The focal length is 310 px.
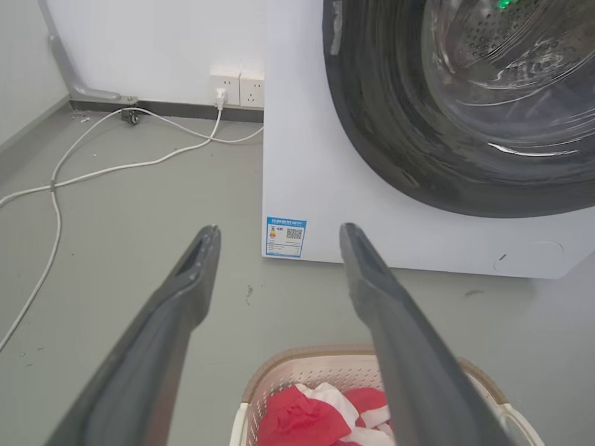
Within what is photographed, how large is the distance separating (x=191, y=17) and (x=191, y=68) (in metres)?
0.154

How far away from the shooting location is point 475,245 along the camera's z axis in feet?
1.855

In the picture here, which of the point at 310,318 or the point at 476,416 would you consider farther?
the point at 310,318

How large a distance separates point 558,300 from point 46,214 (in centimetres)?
117.7

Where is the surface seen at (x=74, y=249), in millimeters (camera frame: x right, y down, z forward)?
(-494, 59, 652)

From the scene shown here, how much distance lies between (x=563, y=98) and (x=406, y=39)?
0.230m

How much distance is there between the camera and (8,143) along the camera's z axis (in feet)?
2.567

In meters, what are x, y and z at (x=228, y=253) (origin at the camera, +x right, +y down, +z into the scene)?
(-0.152, 0.067, 0.666)

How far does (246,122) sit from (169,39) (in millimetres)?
345

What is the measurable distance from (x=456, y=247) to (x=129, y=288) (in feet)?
2.076

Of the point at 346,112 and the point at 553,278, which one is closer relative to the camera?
the point at 346,112

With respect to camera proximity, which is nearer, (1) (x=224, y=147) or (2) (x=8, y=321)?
(2) (x=8, y=321)

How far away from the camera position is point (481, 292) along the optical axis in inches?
25.05

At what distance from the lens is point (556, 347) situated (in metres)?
0.562

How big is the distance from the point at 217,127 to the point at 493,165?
88.1cm

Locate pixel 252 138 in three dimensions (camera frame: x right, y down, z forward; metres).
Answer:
(-0.151, -0.283, 1.006)

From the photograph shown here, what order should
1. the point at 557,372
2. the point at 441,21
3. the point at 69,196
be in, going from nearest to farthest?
the point at 441,21 → the point at 557,372 → the point at 69,196

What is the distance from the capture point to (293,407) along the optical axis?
15.12 inches

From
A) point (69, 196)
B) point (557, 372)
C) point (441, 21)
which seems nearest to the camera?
point (441, 21)

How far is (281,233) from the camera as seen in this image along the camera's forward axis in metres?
0.560

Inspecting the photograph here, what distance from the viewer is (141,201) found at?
30.34 inches

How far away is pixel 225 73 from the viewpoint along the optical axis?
967 mm

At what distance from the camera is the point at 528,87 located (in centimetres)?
37.0
